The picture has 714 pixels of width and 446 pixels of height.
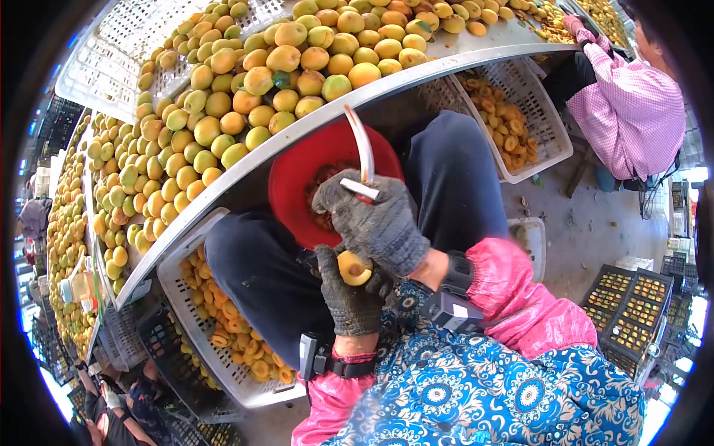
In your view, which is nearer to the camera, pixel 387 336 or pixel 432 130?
pixel 432 130

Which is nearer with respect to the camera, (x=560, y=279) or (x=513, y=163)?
(x=513, y=163)

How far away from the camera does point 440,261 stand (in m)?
0.231

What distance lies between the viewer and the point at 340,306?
269 millimetres

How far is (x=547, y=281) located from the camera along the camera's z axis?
0.728m

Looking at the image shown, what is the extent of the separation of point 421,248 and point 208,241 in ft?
0.920

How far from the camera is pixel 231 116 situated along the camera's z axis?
11.29 inches

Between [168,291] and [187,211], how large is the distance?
0.423 m

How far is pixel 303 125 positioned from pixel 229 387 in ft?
2.480

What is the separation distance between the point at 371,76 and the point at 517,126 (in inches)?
21.20

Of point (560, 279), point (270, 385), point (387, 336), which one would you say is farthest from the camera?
point (560, 279)

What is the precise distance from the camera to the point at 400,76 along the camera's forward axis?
0.895 ft

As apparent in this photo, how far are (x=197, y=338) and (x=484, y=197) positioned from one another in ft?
2.643

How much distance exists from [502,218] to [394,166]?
250 millimetres

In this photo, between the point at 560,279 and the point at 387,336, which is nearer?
the point at 387,336

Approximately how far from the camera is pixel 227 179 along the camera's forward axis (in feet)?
0.933

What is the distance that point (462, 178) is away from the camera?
0.874ft

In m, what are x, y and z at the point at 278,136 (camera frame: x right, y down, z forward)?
(-0.119, -0.138, 0.278)

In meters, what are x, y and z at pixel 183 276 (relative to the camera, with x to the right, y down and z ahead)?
(-0.587, 0.125, 0.559)

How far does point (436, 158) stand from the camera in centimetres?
28.0

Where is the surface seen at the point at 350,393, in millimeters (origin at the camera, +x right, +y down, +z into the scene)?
(-20, 211, 258)

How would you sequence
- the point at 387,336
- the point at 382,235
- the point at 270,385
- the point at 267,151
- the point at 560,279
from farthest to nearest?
the point at 560,279, the point at 270,385, the point at 387,336, the point at 267,151, the point at 382,235

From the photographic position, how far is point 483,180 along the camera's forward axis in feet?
0.872
